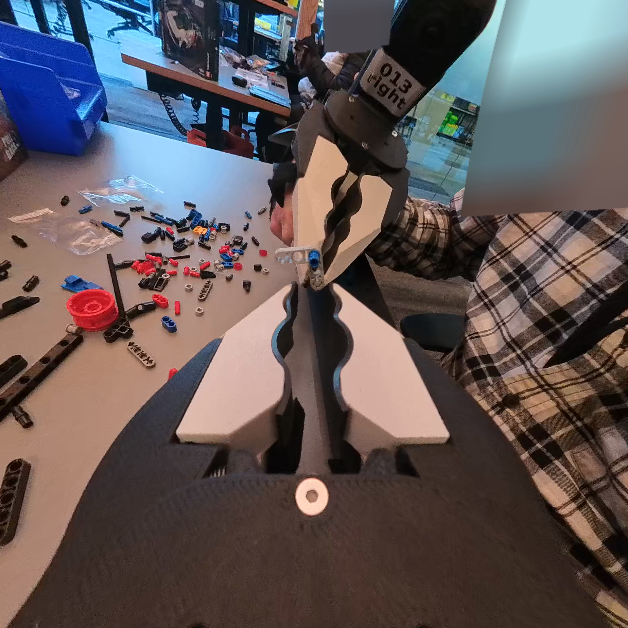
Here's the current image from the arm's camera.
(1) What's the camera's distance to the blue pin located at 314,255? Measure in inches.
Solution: 5.3
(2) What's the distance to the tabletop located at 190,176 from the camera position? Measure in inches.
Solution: 17.6
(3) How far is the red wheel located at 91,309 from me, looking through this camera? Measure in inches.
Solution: 8.6
